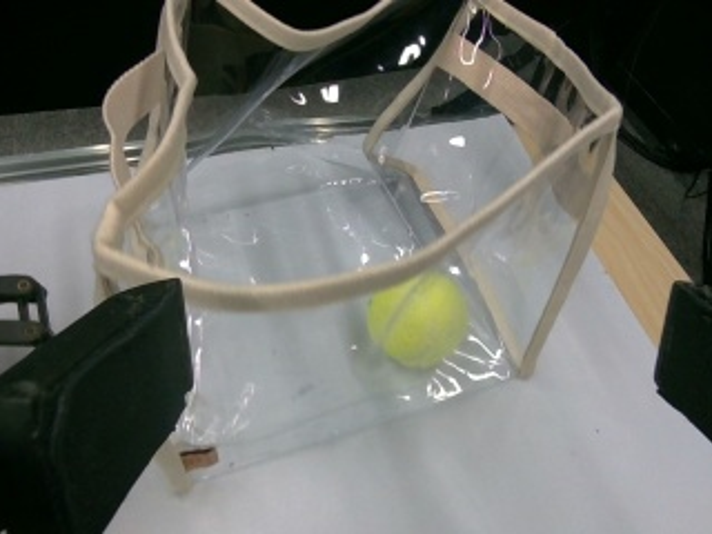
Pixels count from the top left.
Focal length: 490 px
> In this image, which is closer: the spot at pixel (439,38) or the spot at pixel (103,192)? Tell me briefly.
Closer: the spot at pixel (439,38)
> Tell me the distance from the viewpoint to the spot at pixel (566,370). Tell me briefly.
The depth is 35.5 cm.
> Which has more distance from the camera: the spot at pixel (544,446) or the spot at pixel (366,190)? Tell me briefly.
Probably the spot at pixel (366,190).
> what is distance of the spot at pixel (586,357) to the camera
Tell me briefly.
Maybe 36.2 cm.
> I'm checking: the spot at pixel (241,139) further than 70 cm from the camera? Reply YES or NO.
NO
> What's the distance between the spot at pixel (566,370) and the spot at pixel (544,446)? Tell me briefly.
Around 6.2 cm, point to point.
